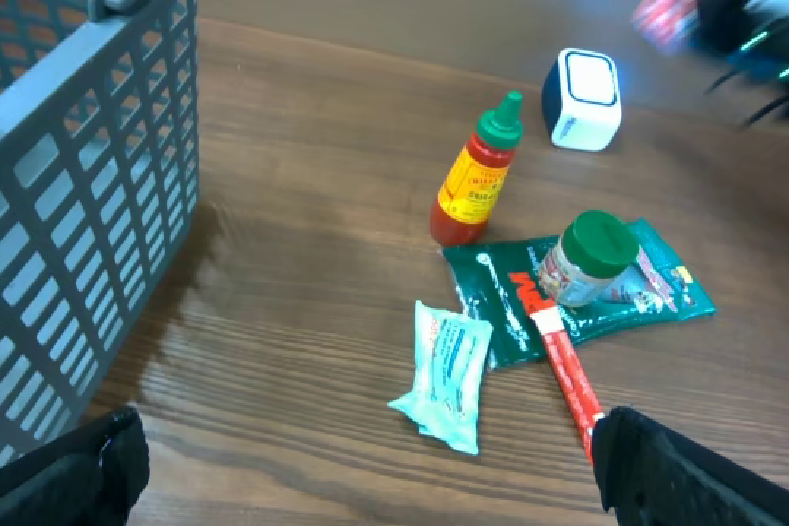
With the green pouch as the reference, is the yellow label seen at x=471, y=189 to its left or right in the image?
Left
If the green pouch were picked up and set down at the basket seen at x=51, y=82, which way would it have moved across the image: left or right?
Left
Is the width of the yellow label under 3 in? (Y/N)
Y
